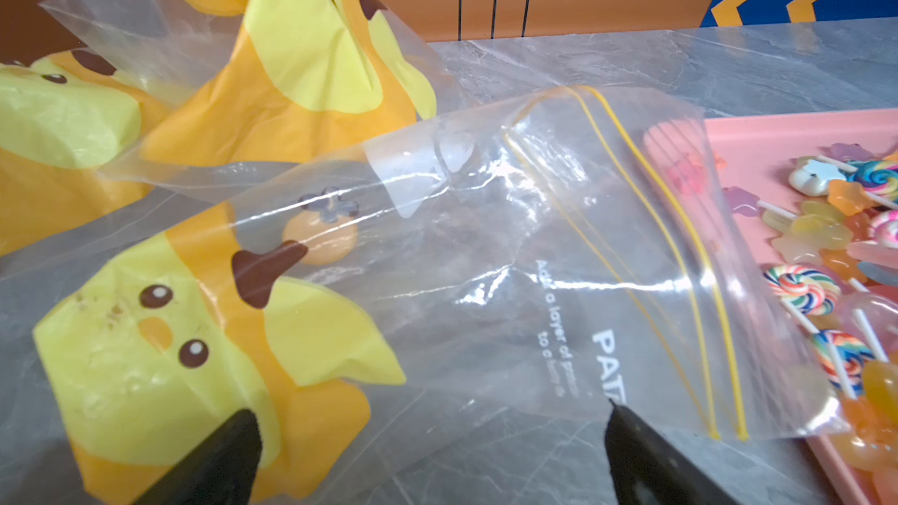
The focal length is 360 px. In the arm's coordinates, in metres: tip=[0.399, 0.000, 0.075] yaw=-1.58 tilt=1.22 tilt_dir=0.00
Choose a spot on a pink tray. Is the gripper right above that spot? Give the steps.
Pink tray: pixel (758, 144)
Spot straight below the gripper: (437, 474)
Gap right in the image ~ 0.227 m
Gap up in the image ~ 0.180 m
Image right, in the arm's axes = (cos(yaw), sin(yaw)) = (cos(-1.58), sin(-1.58)) = (-0.009, -1.000)
Image up, in the arm's axes = (-sin(yaw), cos(yaw)) = (1.000, -0.009)
Move = gap right * image right + gap up * image up = 0.227 * (-0.009, -1.000) + 0.180 * (1.000, -0.009) = (0.178, -0.229) m
New position = tip + move = (0.399, 0.000) + (0.178, -0.229) = (0.577, -0.229) m
Distance to move = sqrt(0.178**2 + (-0.229)**2) = 0.290 m
Lined up (within 0.02 m)? 0.290 >= 0.02, so no
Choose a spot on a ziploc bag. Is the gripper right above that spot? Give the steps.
Ziploc bag: pixel (325, 75)
Spot straight below the gripper: (437, 474)
Gap right in the image ~ -0.034 m
Gap up in the image ~ 0.082 m
Image right, in the arm's axes = (cos(yaw), sin(yaw)) = (cos(-1.58), sin(-1.58)) = (-0.009, -1.000)
Image up, in the arm's axes = (-sin(yaw), cos(yaw)) = (1.000, -0.009)
Move = gap right * image right + gap up * image up = -0.034 * (-0.009, -1.000) + 0.082 * (1.000, -0.009) = (0.082, 0.033) m
New position = tip + move = (0.399, 0.000) + (0.082, 0.033) = (0.481, 0.033) m
Distance to move = sqrt(0.082**2 + 0.033**2) = 0.088 m
Lined up (within 0.02 m)? 0.088 >= 0.02, so no
